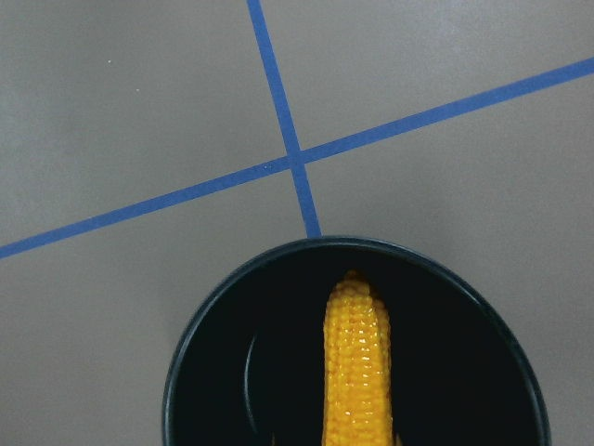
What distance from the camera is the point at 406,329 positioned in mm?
263

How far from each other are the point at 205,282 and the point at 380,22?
0.22 m

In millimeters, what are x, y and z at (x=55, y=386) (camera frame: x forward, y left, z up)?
(328, 186, -126)

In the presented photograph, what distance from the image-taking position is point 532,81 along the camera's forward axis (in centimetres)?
27.4

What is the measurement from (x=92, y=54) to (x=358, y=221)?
0.882ft

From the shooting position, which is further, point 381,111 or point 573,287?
point 381,111

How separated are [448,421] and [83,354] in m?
0.26

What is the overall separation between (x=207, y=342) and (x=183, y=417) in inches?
1.52

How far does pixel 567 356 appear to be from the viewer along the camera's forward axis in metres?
0.25

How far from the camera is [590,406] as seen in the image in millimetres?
243

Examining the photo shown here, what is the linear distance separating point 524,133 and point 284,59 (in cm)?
17.3

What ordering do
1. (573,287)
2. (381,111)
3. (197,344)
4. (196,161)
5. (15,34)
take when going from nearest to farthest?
(197,344)
(573,287)
(381,111)
(196,161)
(15,34)

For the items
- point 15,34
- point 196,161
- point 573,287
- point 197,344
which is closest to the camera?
point 197,344

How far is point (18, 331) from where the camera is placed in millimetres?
343

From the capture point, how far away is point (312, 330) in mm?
282

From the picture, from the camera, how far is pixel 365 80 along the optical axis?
301 mm

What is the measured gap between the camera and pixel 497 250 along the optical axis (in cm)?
26.6

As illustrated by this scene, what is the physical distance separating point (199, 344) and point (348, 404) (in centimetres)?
8.1

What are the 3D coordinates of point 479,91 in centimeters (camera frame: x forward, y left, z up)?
(28.1, -12.0, 8.5)

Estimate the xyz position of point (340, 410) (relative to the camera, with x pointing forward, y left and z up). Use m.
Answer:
(0.207, -0.021, -0.091)

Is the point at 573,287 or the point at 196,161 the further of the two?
the point at 196,161

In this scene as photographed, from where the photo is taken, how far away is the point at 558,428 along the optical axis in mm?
246

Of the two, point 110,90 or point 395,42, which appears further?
point 110,90
